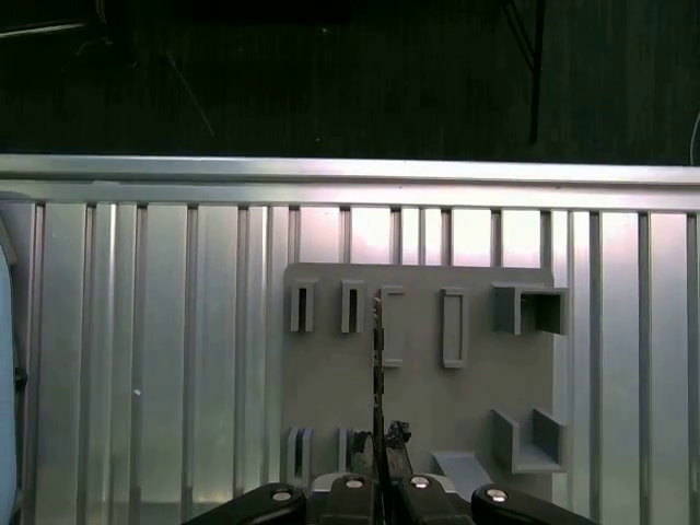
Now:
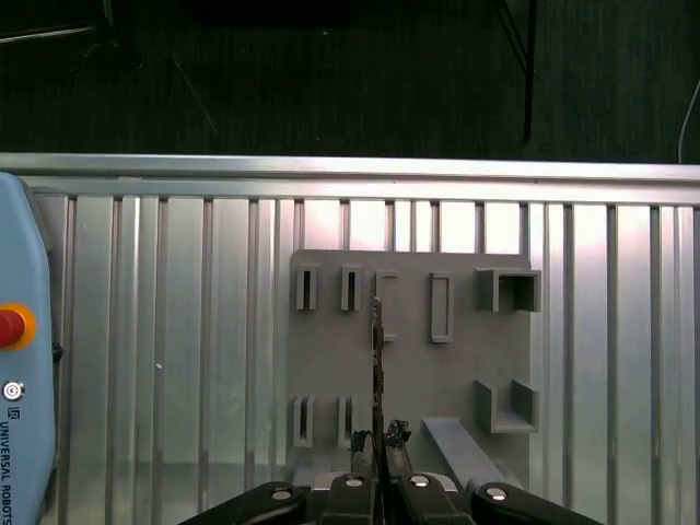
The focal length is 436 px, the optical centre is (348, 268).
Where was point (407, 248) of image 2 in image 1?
[415, 261]
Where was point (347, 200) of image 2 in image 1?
[347, 207]
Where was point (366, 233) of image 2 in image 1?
[370, 244]
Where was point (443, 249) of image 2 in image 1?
[455, 263]
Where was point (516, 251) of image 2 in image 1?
[537, 264]
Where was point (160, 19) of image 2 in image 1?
[154, 15]
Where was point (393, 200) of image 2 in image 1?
[399, 207]
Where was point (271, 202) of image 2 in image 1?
[263, 210]
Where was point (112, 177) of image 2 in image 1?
[86, 181]
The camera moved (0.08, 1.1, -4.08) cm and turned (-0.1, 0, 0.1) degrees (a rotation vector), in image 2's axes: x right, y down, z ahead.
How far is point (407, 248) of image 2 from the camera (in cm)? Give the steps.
In image 1: (415, 261)
Lens distortion: small
With the camera's turn undone = (415, 261) rotated by (0.1, 0, -0.1) degrees = (415, 260)
Parallax in y = 260 - 248 = 12 px
Pixels from centre = 260 - 268 = -8 px
Depth = (focal length * move down - pixels from centre * move ahead) / parallax = (436 * 1.1 - (-8) * (-4.08)) / 12 = (479.6 - 32.64) / 12 = 446.96 / 12 = 37.2 cm
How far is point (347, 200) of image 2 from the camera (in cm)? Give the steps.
In image 1: (347, 207)
Lens distortion: small
With the camera's turn undone = (347, 207) rotated by (0.1, 0, -0.1) degrees = (347, 206)
Parallax in y = 206 - 200 = 6 px, too small to triangulate
Depth: about 38.2 cm
